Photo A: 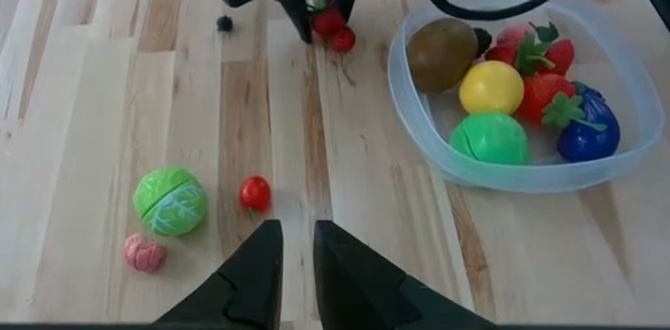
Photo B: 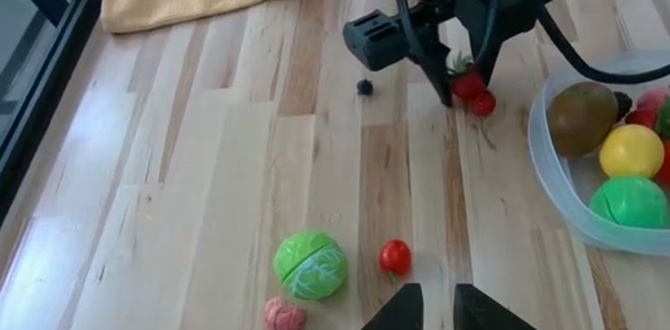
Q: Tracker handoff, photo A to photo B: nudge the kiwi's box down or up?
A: down
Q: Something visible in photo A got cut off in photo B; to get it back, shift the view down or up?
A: down
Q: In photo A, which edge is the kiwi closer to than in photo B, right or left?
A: left
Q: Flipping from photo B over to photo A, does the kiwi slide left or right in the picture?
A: left
